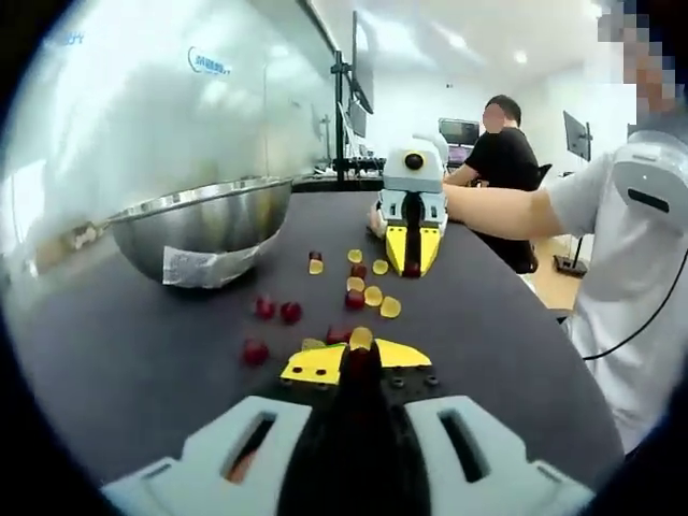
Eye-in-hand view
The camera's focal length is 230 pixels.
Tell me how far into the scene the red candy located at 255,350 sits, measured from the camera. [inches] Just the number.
4.6
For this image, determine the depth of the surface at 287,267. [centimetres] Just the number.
24.2
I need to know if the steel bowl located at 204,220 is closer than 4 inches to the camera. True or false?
False
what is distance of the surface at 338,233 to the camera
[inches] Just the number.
13.5
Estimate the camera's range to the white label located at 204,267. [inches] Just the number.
5.7
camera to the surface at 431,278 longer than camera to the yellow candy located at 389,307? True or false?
True
